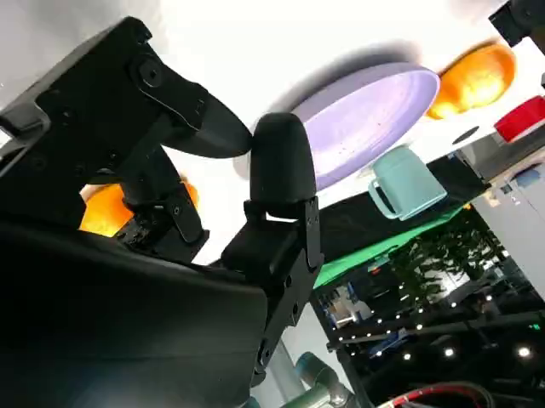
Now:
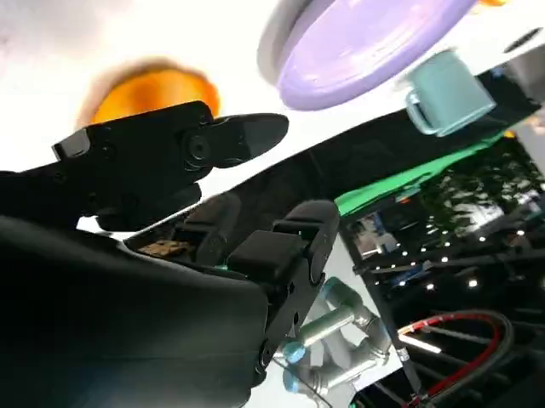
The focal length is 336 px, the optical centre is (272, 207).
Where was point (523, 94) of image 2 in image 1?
[475, 174]
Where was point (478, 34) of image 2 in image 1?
[427, 133]
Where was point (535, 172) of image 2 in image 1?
[495, 240]
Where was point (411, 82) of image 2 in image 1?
[373, 170]
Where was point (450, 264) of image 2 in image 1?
[424, 332]
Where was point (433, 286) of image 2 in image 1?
[409, 356]
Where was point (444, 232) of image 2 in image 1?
[417, 299]
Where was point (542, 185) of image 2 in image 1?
[503, 252]
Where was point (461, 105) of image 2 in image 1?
[419, 194]
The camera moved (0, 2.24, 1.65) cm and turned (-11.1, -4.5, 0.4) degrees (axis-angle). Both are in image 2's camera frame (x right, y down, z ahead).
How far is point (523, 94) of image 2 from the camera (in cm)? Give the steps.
In image 1: (475, 174)
Lens distortion: small
With the camera's turn undone = (475, 174) rotated by (11.1, 4.5, -0.4) degrees = (522, 101)
Disparity in y = 101 - 94 = 7 px, too small to triangulate
Depth by eye ≈ 104.9 cm
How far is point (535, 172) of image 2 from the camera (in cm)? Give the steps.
In image 1: (495, 240)
Lens distortion: small
With the camera's turn undone = (495, 240) rotated by (11.1, 4.5, -0.4) degrees = (535, 173)
Disparity in y = 173 - 172 = 1 px, too small to triangulate
Depth by eye ≈ 375.2 cm
